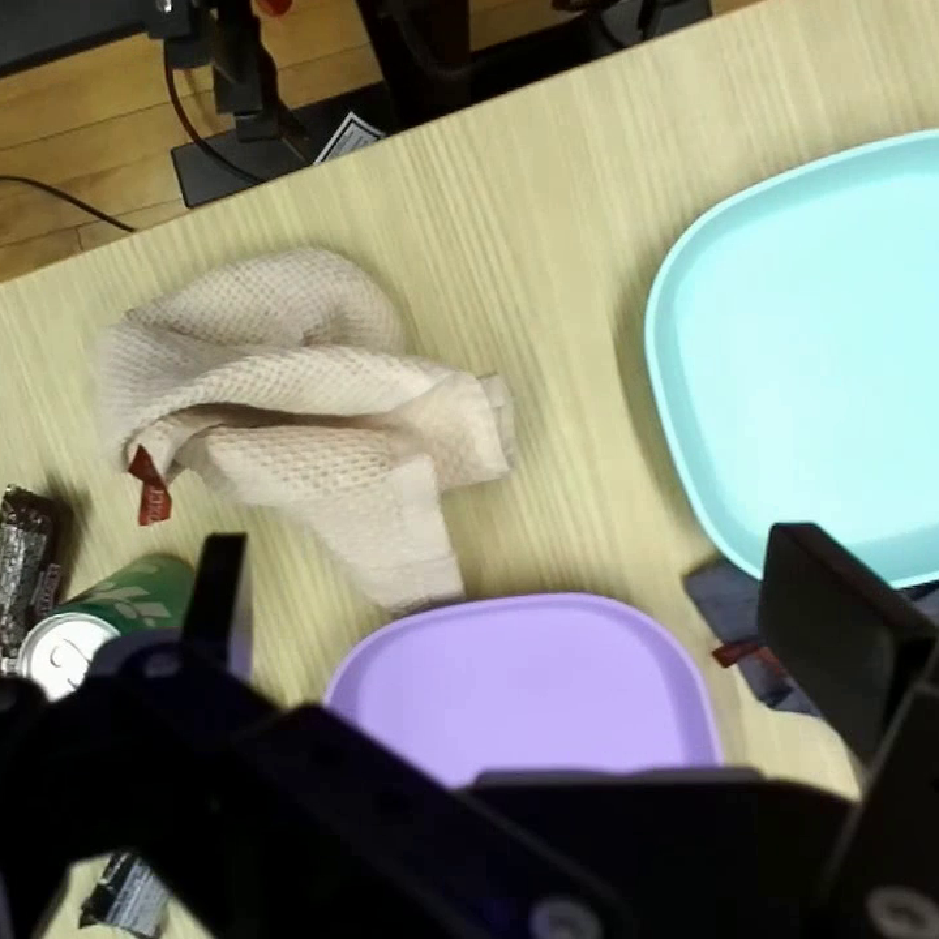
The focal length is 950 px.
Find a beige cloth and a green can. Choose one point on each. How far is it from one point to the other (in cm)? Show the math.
Beige cloth: at (321, 378), depth ≈ 38.8 cm
Green can: at (124, 603), depth ≈ 40.8 cm
Difference across the image ≈ 12.7 cm
Depth difference = 40.8 - 38.8 = 2.0 cm
Straight-line distance = √(difference across the image² + depth difference²) = √(12.7² + 2.0²) = 12.9 cm
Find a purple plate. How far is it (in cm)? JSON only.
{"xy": [528, 685], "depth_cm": 47.1}
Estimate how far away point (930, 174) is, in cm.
41.3
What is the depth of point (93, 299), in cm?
48.0
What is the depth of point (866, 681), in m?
0.126
